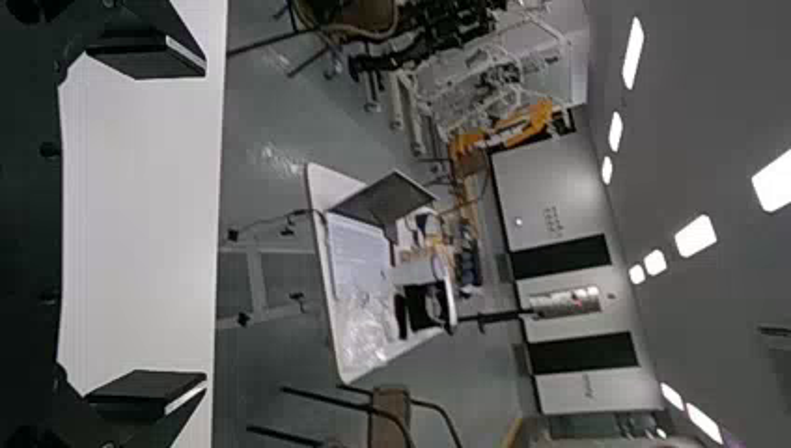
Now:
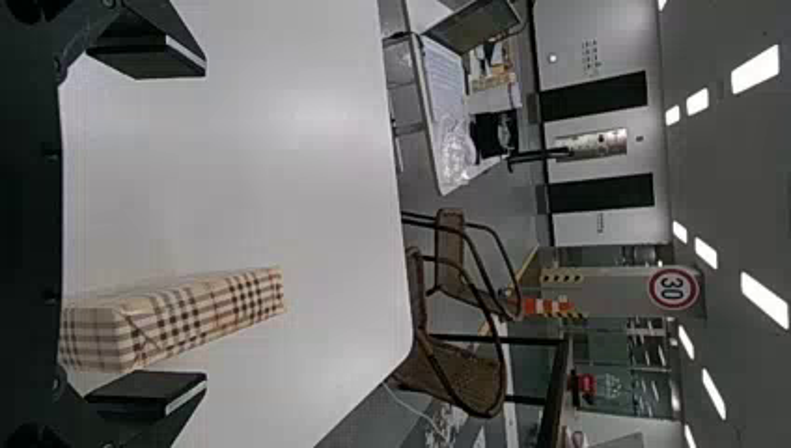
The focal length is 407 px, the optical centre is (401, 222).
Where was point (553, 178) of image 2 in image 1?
[531, 336]
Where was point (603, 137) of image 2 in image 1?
[575, 294]
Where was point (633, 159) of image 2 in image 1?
[609, 317]
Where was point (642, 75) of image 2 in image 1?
[602, 237]
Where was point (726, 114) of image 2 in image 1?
[683, 276]
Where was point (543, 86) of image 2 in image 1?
[513, 247]
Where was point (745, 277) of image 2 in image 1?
out of view
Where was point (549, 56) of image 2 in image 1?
[515, 220]
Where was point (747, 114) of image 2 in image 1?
[702, 276]
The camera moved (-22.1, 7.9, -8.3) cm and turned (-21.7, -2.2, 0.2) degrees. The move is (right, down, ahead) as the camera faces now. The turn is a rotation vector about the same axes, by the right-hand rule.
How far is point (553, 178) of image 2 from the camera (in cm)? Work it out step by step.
Match in image 1: (531, 336)
Lens distortion: small
Corrected for the turn = (531, 336) rotated by (21.7, 2.2, -0.2) degrees = (544, 179)
Shift in x = 544 - 553 = -9 px, too small to triangulate
Depth ≈ 972.7 cm
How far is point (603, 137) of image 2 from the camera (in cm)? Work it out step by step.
Match in image 1: (575, 294)
Lens distortion: small
Corrected for the turn = (575, 294) rotated by (21.7, 2.2, -0.2) degrees = (595, 137)
Shift in x = 595 - 603 = -8 px, too small to triangulate
Depth ≈ 910.2 cm
